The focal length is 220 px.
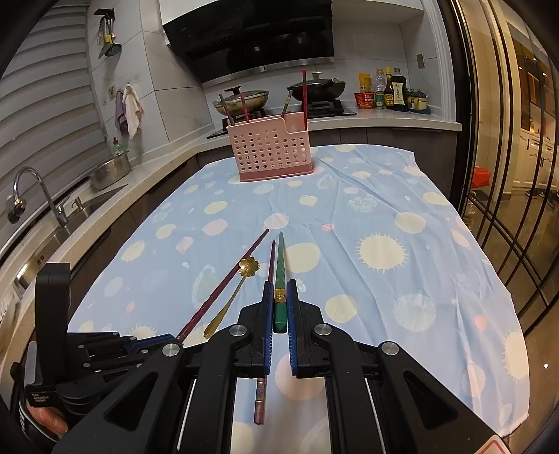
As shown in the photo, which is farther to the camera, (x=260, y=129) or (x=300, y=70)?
(x=300, y=70)

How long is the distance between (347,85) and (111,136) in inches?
60.08

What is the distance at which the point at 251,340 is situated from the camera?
76 millimetres

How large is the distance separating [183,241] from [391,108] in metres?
1.31

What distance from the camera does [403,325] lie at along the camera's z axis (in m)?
0.17

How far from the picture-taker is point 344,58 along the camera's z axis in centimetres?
102.3

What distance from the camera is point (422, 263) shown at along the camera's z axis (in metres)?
0.23

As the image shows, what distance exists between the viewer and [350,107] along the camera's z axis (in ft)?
3.85

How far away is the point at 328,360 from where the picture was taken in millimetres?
68

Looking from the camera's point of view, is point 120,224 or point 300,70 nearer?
point 120,224

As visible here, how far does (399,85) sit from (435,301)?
123.1cm

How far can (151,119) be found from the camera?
2.795 feet

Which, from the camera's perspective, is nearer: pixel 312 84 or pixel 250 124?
pixel 250 124

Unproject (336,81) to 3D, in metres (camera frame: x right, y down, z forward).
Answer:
(0.282, -0.776, 0.867)

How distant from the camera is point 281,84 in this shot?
119.1 centimetres

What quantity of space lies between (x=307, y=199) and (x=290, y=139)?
0.16 m

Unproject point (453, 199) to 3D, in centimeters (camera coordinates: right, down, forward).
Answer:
(98.2, -19.9, 93.4)
